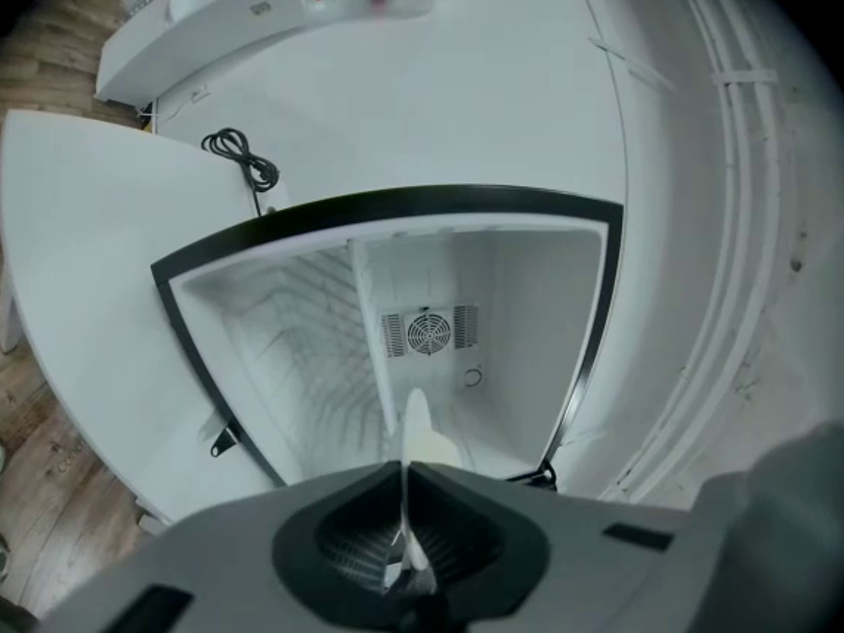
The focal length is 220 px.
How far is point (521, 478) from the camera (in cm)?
32.6
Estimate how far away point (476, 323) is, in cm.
41.4
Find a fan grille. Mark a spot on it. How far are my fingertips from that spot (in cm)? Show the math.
Where the fingertips would meet: pixel (421, 453), depth ≈ 11.0 cm
Fan grille: pixel (429, 333), depth ≈ 40.5 cm
Forward = object depth - fingertip depth = 40.5 - 11.0 = 29.5 cm
Right of the fingertips ≈ 3.5 cm
Down from the fingertips ≈ -8.5 cm
Straight-line distance = sqrt(forward^2 + right^2 + down^2) = sqrt(29.5^2 + 3.5^2 + (-8.5)^2) = 30.9 cm
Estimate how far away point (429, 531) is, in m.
0.088
